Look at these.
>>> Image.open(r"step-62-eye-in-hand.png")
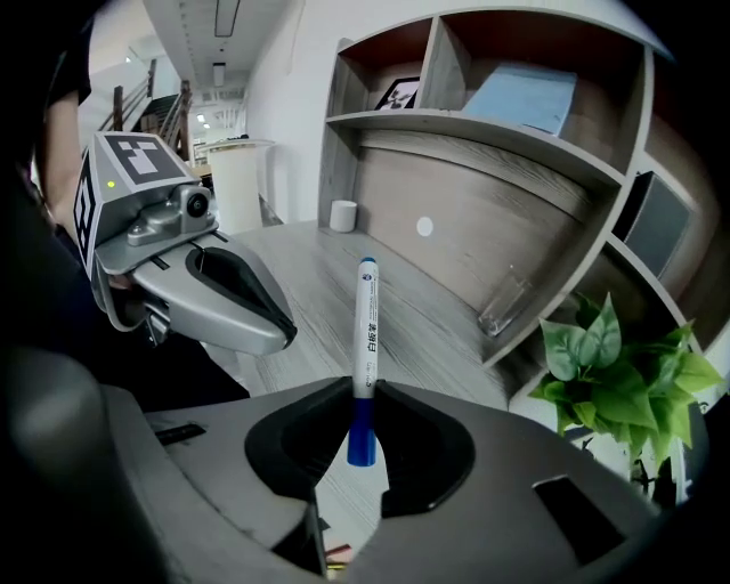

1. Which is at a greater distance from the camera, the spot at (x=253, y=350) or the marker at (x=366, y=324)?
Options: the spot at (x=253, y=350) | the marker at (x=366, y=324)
the marker at (x=366, y=324)
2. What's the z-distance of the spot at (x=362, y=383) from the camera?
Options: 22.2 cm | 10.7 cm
10.7 cm
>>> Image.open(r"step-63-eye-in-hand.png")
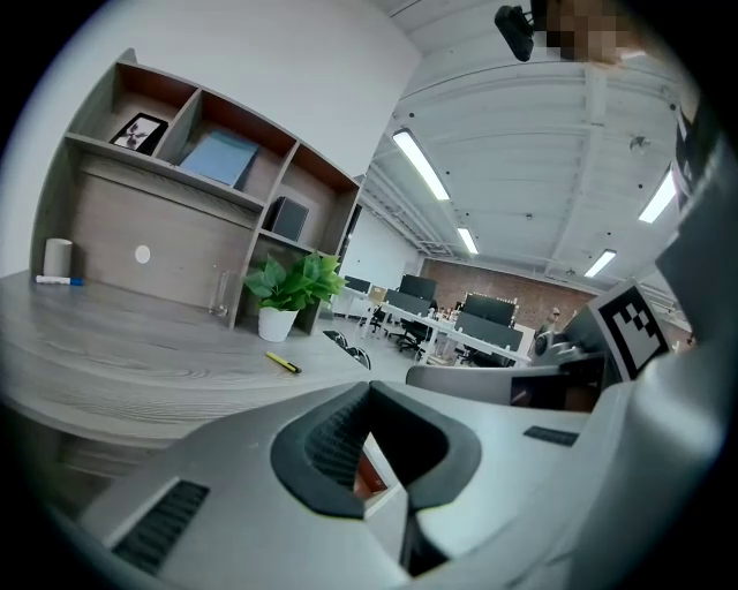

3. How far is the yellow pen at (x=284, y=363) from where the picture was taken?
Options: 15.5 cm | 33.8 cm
33.8 cm
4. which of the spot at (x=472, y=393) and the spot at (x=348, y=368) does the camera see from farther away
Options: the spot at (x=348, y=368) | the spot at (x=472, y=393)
the spot at (x=348, y=368)
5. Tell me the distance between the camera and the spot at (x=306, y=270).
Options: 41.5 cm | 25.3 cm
41.5 cm
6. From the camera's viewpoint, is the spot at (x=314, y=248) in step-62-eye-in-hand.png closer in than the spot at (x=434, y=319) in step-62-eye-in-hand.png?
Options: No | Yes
No
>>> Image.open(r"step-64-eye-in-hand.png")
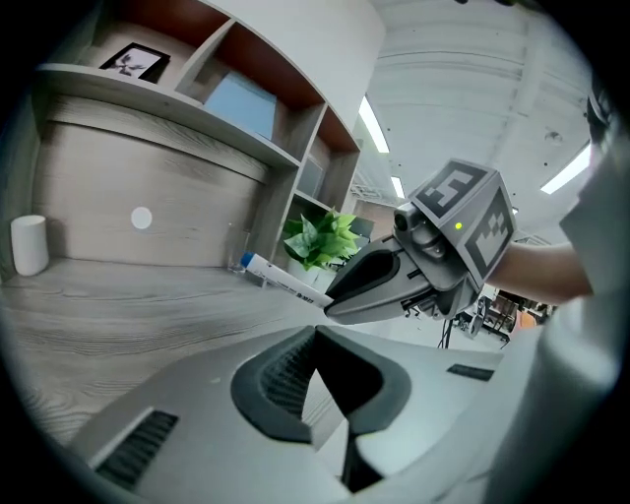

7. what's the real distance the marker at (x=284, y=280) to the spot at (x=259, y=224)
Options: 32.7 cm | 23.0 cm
32.7 cm
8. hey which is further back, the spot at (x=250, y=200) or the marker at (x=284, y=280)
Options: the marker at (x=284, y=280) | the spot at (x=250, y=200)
the spot at (x=250, y=200)
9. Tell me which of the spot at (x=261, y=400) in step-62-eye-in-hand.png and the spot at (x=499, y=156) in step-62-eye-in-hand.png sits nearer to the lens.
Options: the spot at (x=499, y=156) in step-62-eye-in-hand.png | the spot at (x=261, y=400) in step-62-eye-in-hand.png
the spot at (x=261, y=400) in step-62-eye-in-hand.png
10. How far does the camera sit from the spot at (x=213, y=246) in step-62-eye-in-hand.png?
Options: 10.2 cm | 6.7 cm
10.2 cm
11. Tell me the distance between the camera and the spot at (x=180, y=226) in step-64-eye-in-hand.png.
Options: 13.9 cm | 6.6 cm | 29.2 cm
29.2 cm
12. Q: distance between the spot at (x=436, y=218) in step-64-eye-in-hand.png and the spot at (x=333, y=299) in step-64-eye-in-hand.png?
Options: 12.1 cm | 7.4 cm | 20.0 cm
12.1 cm
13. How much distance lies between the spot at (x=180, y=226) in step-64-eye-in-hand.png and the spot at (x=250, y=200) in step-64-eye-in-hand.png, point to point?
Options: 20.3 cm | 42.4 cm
20.3 cm
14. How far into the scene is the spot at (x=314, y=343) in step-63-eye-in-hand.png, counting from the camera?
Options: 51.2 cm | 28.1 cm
51.2 cm
